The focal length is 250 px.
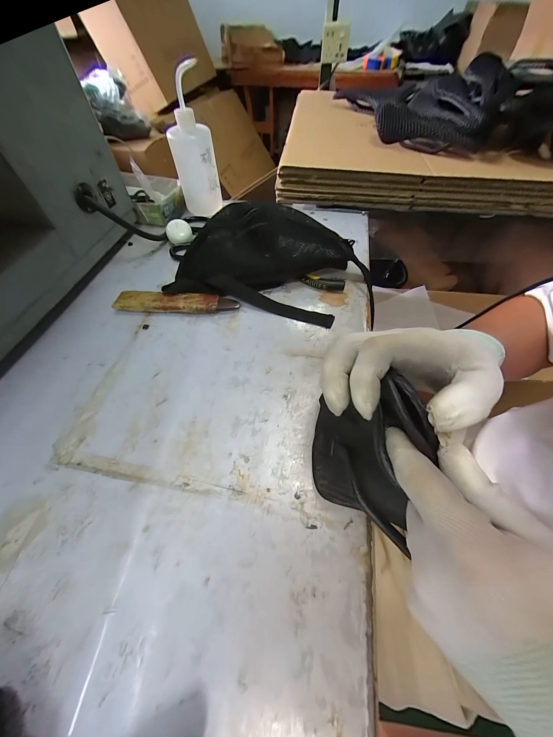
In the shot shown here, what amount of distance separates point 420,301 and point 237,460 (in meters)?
0.80

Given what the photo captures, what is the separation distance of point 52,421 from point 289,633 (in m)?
0.33

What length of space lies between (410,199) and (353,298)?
316 millimetres

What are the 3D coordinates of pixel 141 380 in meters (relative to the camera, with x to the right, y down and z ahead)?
(-0.174, 0.015, 0.326)

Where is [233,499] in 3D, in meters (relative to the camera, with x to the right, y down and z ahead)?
(-0.042, 0.129, 0.251)

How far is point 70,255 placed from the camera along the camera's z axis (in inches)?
15.23

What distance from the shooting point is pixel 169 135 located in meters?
0.46

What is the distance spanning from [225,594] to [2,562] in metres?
0.20

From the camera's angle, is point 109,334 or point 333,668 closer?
point 333,668

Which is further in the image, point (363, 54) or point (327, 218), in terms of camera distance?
point (363, 54)

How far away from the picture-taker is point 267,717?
0.18 metres

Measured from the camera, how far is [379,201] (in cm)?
54.1

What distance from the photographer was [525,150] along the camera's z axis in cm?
54.6

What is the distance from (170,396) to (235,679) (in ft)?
0.83

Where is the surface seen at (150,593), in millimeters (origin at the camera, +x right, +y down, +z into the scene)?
(-105, 188, 212)

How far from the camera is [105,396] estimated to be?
0.31 m

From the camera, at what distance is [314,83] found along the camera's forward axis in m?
1.96

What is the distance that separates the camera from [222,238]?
0.40 metres

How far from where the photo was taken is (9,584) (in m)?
0.21

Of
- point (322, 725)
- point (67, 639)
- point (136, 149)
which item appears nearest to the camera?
point (322, 725)

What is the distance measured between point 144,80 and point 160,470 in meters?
2.71

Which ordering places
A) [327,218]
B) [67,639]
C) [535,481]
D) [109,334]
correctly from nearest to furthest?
[67,639] → [535,481] → [109,334] → [327,218]

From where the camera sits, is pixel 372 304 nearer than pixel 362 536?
No
